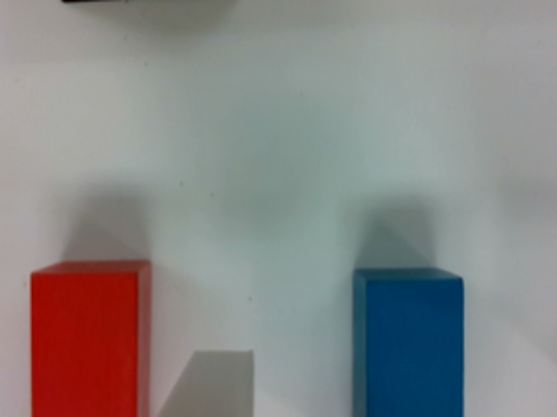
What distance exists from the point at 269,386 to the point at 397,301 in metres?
0.06

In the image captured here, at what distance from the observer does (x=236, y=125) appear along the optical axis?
0.622ft

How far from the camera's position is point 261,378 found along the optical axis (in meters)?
0.19

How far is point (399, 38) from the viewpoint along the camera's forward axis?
193 mm

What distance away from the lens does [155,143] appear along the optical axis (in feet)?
0.62

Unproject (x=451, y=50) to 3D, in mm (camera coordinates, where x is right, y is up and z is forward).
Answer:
(55, 50, 193)

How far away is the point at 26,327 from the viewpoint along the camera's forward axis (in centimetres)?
18.7

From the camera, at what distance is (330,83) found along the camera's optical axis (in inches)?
7.53

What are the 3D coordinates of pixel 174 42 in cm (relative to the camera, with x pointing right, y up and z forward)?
(-3.2, 5.1, 18.9)

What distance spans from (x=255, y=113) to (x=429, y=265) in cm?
7.4

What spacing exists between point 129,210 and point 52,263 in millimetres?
28

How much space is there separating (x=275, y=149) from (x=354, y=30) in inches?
1.77

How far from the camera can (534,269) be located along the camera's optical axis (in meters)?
0.20

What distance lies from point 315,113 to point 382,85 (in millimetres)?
23

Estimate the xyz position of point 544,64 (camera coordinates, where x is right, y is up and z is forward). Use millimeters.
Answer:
(85, 46, 195)

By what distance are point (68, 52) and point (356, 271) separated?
0.11 m

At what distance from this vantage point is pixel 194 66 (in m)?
0.19

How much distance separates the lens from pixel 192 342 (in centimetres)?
18.9
